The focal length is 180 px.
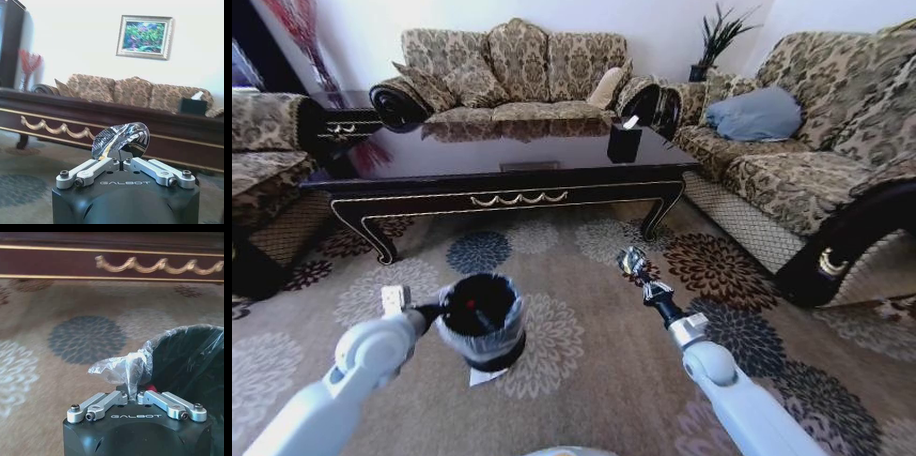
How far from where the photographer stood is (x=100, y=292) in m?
1.265

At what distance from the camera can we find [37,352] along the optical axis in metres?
0.814

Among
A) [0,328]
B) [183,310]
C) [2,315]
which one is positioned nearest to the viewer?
[0,328]

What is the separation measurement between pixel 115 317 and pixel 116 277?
38.5 centimetres

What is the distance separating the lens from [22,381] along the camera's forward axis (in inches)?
27.45

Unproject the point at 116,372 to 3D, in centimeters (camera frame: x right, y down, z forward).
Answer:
(0.5, 2.8, 17.8)

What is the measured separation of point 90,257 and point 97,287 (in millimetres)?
723

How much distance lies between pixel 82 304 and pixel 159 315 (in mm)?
471

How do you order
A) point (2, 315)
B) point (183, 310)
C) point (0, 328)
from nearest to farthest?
1. point (0, 328)
2. point (2, 315)
3. point (183, 310)

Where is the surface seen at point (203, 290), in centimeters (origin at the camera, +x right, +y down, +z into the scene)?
(69.5, -40.7, 136.8)

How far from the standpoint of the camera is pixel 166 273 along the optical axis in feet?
2.189

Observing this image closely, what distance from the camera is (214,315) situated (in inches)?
43.47

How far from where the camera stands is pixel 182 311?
1123 millimetres

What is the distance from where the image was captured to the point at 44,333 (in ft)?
3.005

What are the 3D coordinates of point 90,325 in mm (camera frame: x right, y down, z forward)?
(-113, -99, 980)

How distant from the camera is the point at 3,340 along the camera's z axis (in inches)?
34.25

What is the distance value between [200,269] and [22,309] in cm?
93.3

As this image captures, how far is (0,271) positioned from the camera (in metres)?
0.631

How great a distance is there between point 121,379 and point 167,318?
0.951 m

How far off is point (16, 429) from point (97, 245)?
2.041ft

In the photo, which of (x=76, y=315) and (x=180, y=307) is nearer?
(x=76, y=315)

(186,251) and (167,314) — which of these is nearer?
(186,251)

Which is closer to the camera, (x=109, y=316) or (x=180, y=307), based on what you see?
(x=109, y=316)
